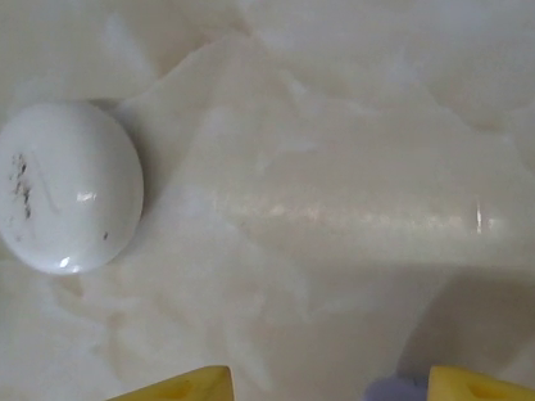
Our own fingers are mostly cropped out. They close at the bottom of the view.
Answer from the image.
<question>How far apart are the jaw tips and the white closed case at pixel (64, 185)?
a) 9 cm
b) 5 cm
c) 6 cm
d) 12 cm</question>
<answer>a</answer>
